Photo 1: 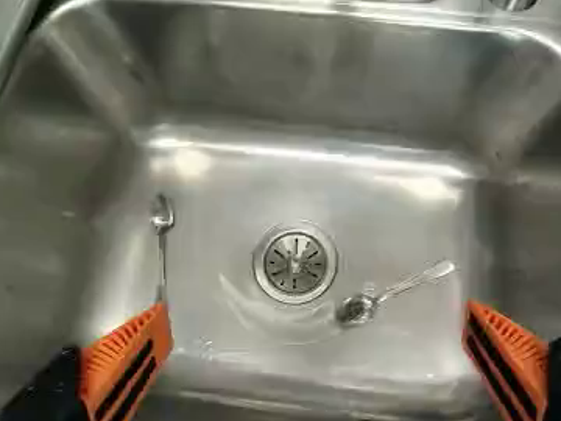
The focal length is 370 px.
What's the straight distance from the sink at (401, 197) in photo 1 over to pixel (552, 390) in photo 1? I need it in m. About 0.416 m
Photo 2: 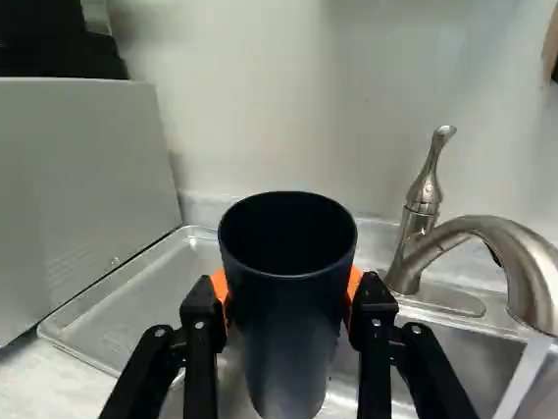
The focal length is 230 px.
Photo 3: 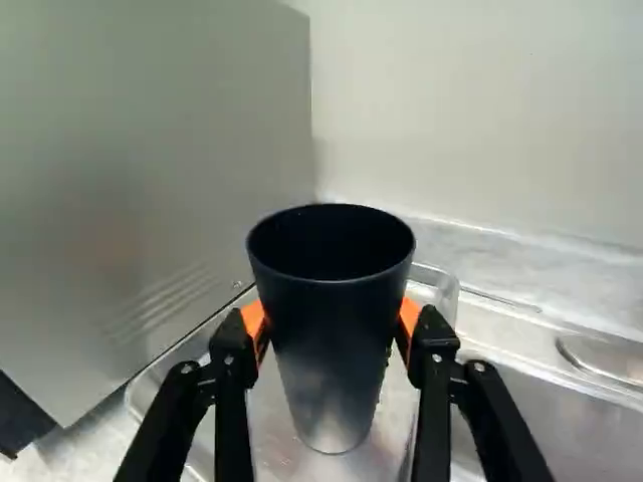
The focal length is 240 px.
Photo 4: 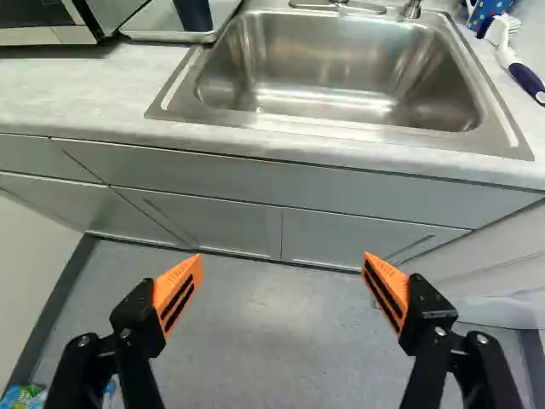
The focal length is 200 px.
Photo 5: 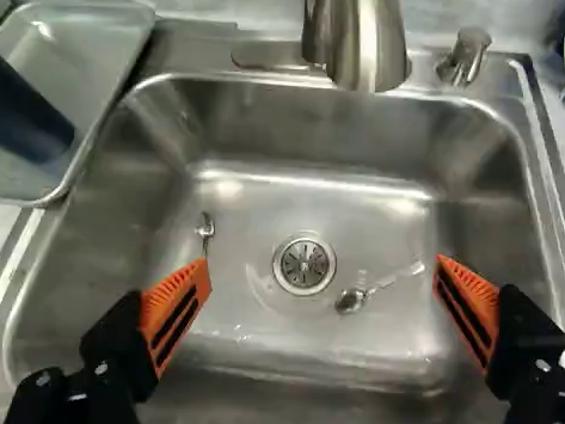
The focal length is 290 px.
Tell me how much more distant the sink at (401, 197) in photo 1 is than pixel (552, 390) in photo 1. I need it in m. About 0.401 m
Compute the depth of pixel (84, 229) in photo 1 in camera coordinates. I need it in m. About 0.453 m
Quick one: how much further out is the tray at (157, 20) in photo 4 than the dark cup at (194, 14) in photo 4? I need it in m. About 0.083 m
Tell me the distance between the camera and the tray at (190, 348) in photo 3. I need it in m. About 0.241 m
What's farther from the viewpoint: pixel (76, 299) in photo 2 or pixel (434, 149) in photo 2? Pixel (76, 299) in photo 2
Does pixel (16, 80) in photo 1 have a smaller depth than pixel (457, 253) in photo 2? Yep
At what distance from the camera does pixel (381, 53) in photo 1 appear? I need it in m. About 0.393 m
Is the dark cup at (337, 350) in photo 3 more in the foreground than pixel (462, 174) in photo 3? Yep
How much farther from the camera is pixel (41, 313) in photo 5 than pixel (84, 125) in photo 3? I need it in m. 0.191 m
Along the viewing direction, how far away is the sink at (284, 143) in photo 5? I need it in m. About 0.498 m
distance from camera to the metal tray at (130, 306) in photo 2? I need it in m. About 0.381 m
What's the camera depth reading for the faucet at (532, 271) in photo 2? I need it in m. About 0.158 m
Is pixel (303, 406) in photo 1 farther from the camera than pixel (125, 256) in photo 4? Nope
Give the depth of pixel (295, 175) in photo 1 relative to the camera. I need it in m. About 0.528 m
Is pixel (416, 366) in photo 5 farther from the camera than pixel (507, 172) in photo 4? Yep
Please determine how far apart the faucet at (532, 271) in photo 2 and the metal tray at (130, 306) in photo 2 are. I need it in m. About 0.493 m
